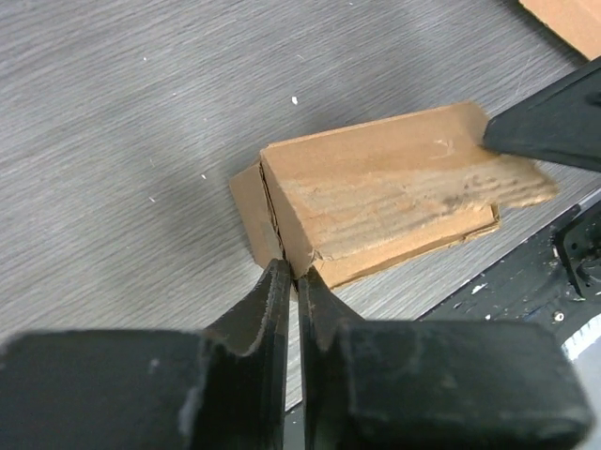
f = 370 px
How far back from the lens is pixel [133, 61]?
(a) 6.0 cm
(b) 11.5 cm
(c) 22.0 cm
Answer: (c)
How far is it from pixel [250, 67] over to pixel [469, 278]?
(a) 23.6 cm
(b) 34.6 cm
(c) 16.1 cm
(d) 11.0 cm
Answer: (a)
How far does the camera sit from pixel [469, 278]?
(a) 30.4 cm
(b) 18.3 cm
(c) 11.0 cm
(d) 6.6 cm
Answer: (a)
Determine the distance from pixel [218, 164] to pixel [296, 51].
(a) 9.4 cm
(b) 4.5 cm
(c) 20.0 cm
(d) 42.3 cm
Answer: (a)
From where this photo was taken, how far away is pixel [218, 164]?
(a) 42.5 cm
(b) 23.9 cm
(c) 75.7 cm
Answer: (b)
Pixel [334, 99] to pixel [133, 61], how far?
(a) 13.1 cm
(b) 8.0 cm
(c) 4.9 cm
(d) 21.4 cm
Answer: (a)
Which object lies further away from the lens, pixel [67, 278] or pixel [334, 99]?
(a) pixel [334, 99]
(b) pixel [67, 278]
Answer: (a)
